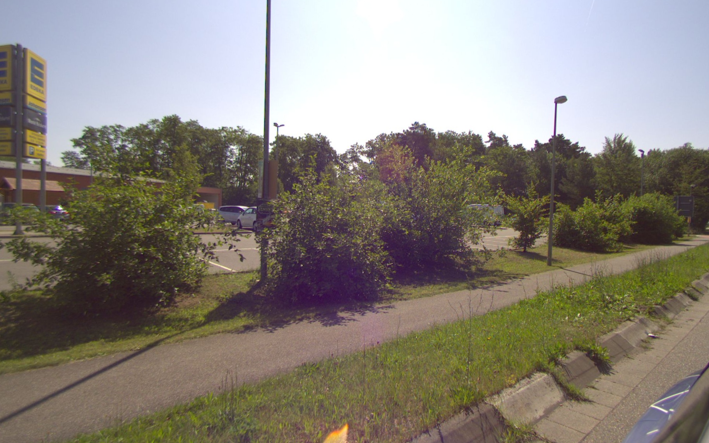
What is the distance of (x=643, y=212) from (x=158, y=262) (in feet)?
117

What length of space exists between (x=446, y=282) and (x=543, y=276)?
3172 mm

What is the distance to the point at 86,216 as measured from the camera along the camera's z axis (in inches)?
269

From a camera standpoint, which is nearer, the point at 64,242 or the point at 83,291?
the point at 83,291

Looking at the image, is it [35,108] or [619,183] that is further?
[619,183]

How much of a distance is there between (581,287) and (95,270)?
382 inches

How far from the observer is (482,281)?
1006 cm

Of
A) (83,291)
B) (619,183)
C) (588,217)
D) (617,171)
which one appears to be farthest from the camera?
(617,171)

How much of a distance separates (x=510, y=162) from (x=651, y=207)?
3819cm

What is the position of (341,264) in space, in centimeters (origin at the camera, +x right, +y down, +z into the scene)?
(-26, 86, 808)

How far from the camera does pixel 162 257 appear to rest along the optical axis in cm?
743

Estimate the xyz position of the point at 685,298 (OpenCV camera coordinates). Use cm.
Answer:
(624, 139, 725)

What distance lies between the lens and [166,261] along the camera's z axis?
7012 mm

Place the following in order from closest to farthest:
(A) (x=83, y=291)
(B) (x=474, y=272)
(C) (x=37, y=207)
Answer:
(A) (x=83, y=291), (C) (x=37, y=207), (B) (x=474, y=272)

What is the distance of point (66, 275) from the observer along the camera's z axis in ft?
20.0

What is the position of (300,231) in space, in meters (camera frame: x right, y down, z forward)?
(-1.09, 0.19, 7.79)

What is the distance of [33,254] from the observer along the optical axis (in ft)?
21.7

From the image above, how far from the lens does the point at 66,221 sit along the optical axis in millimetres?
6777

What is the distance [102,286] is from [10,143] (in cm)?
1543

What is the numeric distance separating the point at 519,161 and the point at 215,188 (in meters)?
59.5

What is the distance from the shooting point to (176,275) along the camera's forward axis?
689 cm

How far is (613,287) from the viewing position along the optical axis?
8.04 metres

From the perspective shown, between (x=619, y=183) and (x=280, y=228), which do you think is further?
(x=619, y=183)
